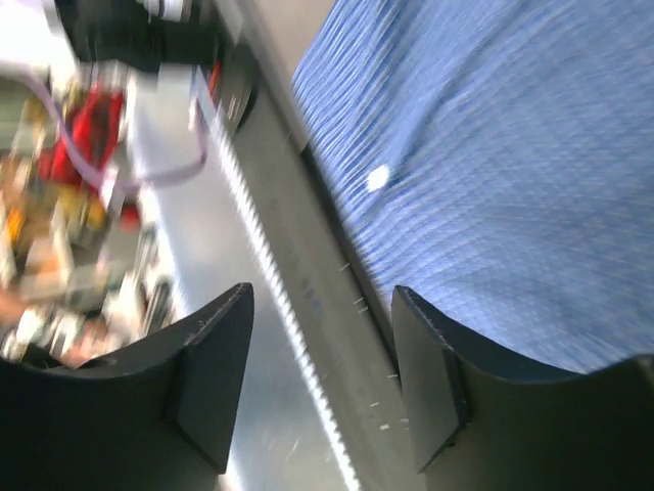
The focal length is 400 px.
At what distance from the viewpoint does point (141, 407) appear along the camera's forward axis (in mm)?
61

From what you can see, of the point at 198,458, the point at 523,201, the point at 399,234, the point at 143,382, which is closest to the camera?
the point at 143,382

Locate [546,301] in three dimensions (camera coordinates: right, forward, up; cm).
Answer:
(8.5, 15.5, -2.2)

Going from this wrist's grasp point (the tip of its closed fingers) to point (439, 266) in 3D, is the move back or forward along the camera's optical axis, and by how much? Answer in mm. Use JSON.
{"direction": "forward", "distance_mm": 50}

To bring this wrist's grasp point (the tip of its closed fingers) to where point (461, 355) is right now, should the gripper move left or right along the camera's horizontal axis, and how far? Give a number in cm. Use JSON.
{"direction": "right", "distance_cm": 3.0}

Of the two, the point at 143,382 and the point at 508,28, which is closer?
the point at 143,382

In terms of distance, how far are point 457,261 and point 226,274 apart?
1.306 ft

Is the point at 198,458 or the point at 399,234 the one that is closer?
the point at 198,458

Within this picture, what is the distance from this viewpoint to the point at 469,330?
0.322ft

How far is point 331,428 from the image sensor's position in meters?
0.38

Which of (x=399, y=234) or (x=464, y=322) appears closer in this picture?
(x=464, y=322)

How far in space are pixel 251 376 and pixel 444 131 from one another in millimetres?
434

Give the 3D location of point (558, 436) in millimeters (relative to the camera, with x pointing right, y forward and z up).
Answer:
(28, 48, -23)

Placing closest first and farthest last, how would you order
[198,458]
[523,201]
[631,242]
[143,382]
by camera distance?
[143,382] → [198,458] → [631,242] → [523,201]

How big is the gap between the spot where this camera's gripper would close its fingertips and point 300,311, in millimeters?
246

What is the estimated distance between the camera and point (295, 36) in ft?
1.07

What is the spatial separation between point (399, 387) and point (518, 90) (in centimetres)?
21.8

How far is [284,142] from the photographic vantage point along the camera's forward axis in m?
0.37

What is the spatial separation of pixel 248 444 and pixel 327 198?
16.75 inches

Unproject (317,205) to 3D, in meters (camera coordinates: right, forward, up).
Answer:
(-0.010, 0.340, 0.034)

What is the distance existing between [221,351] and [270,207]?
310 mm

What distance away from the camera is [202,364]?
9.0cm

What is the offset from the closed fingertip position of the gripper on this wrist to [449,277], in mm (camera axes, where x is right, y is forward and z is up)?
(61, 43, 2)

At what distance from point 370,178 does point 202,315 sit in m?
0.15

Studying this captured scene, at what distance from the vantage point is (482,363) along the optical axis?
0.07m

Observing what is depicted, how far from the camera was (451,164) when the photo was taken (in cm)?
18.7

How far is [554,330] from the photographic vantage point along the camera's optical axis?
0.15 metres
